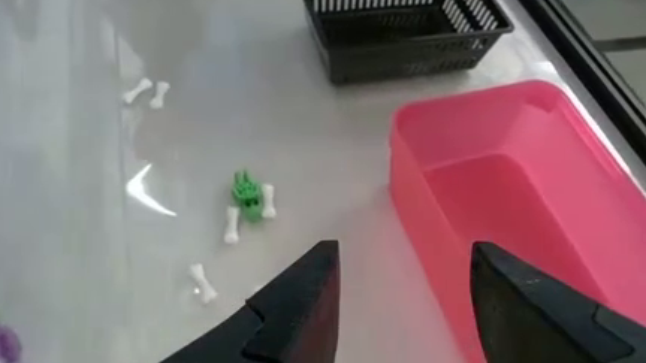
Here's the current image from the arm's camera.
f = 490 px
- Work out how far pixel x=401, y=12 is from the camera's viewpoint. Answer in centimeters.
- 44.0cm
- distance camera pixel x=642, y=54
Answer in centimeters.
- 179.8cm
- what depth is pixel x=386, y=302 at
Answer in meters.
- 0.288m
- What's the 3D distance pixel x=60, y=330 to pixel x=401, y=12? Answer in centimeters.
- 35.7cm
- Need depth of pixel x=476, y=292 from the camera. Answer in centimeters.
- 9.9cm
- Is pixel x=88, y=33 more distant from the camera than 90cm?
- Nope
